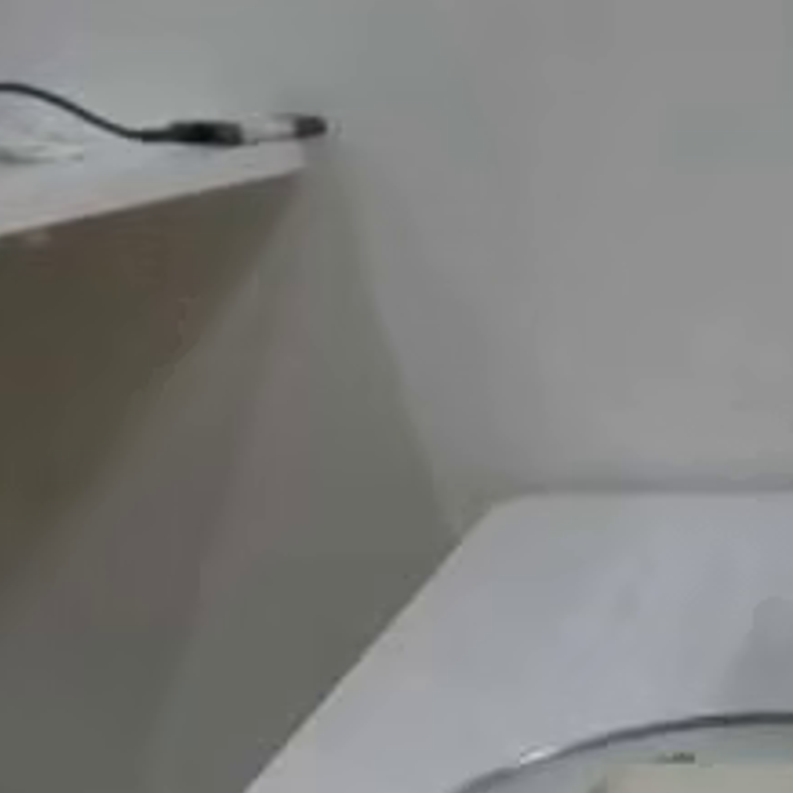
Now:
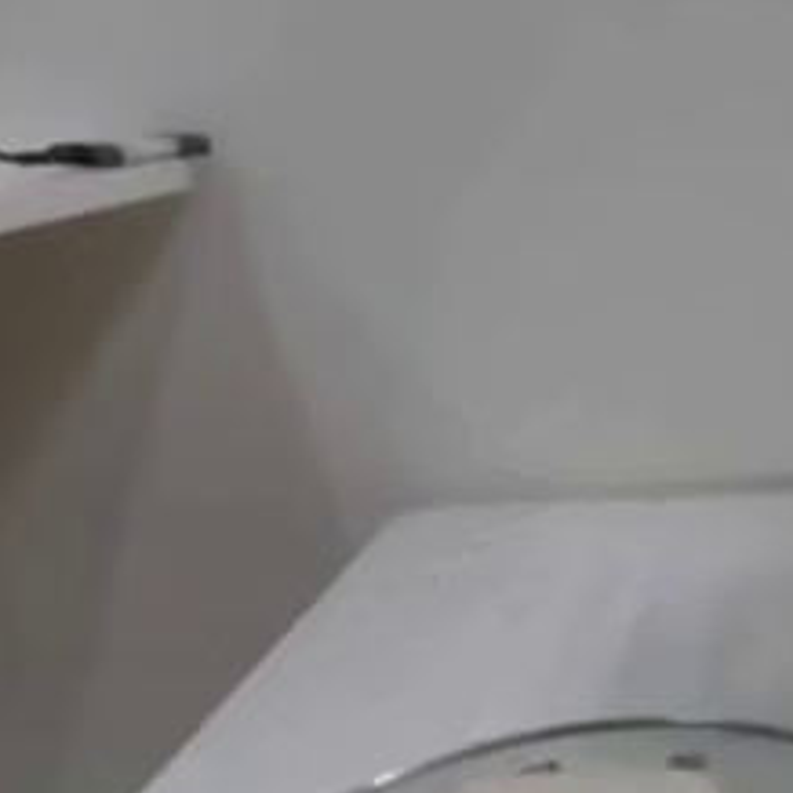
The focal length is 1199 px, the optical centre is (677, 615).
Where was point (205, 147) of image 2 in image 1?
[321, 128]
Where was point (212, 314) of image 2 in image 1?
[321, 296]
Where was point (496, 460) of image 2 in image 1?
[600, 449]
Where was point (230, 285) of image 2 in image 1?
[340, 267]
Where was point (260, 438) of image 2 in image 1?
[363, 422]
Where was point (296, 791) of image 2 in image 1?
[418, 775]
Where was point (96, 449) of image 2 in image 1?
[199, 430]
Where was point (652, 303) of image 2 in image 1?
[767, 292]
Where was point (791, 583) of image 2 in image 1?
out of view
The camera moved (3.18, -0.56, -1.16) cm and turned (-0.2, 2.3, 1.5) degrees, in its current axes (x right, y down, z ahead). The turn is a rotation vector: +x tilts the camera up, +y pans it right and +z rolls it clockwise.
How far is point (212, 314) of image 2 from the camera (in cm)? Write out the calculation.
In image 1: (321, 296)
Lens distortion: small
With the camera's turn undone = (321, 296) rotated by (0.2, -2.3, -1.5) degrees = (259, 298)
Parallax in x = 259 - 212 = 47 px
Pixels from centre = 259 - 677 = -418 px
Depth = (focal length · move right - pixels from centre · move ahead) / parallax = (1199 · 3.18 - (-418) · (-1.16)) / 47 = (3812.82 - 484.88) / 47 = 3327.94 / 47 = 70.8 cm
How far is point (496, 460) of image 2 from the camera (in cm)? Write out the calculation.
In image 1: (600, 449)
Lens distortion: small
With the camera's turn undone = (600, 449) rotated by (0.2, -2.3, -1.5) degrees = (547, 447)
Parallax in x = 547 - 496 = 51 px
Pixels from centre = 547 - 677 = -130 px
Depth = (focal length · move right - pixels from centre · move ahead) / parallax = (1199 · 3.18 - (-130) · (-1.16)) / 51 = (3812.82 - 150.8) / 51 = 3662.02 / 51 = 71.8 cm
